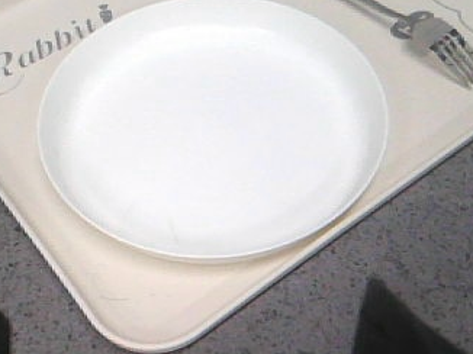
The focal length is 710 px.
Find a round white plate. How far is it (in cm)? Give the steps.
Location: (211, 125)
Opposite edges: (39, 129), (386, 129)
Size in pixels = 386 - 39 = 347 px
Actual size ~ 18.1 cm
Distance = focal length * actual size / size in pixels = 710 * 18.1 / 347 = 37.0 cm
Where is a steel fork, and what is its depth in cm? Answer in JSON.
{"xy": [375, 9], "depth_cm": 44.3}
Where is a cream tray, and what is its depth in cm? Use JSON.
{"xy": [151, 319], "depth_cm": 32.7}
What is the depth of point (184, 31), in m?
0.43
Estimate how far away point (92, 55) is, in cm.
41.1
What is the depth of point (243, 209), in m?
0.36
